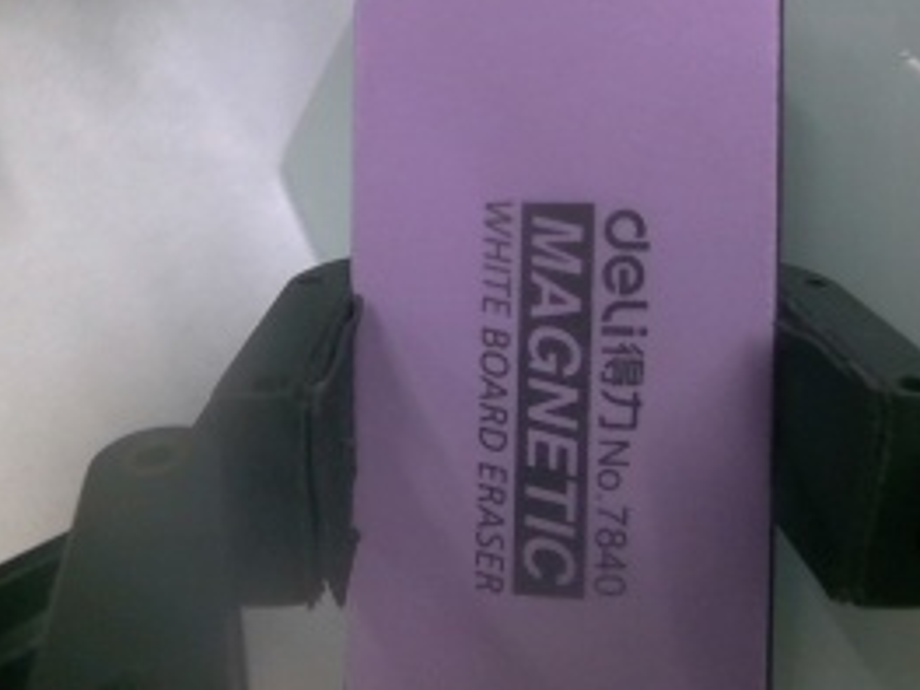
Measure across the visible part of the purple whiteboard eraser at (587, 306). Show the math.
True size ≈ 4.5 cm
Endpoints: (366, 304), (772, 309)
Size in pixels = sqrt((772 - 366)^2 + (309 - 304)^2) = 406 px
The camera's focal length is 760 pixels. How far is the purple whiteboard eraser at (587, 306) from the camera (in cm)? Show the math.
Distance = focal length * true size / size in pixels = 760 * 4.5 / 406 = 8.4 cm
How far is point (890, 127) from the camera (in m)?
0.10
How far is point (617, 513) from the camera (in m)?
0.08
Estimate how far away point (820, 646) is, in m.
0.09
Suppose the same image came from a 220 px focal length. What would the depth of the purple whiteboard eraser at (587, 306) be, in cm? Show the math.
Distance = focal length * true size / size in pixels = 220 * 4.5 / 406 = 2.4 cm
